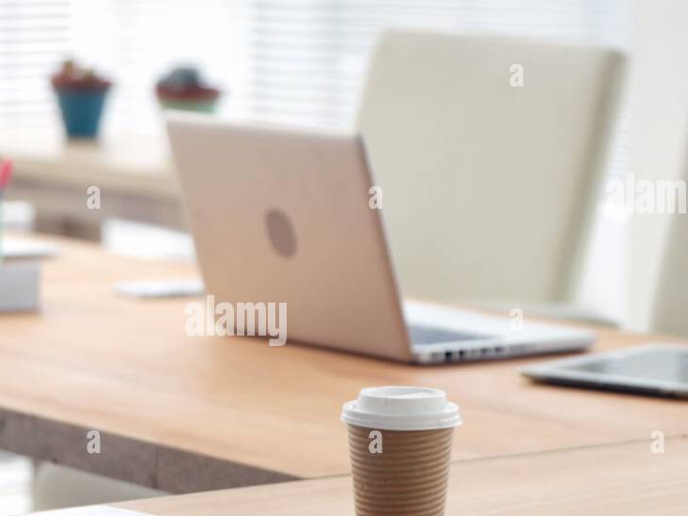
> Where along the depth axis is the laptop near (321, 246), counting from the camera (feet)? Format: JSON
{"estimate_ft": 7.8}
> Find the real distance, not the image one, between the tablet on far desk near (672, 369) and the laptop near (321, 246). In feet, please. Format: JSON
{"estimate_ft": 1.1}
